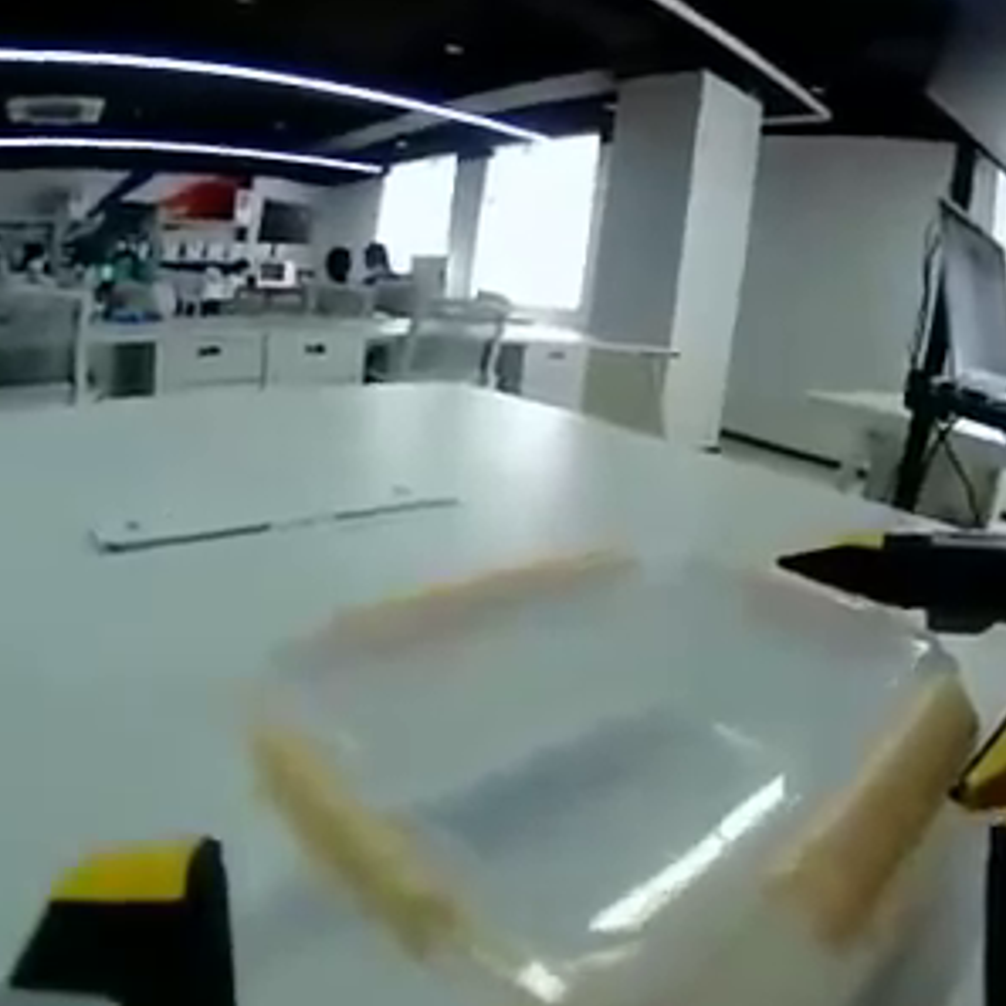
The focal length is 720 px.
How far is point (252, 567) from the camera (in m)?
0.411
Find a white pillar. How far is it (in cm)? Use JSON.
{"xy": [665, 279], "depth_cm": 456.9}
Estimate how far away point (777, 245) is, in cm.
505.7
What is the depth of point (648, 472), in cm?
78.9
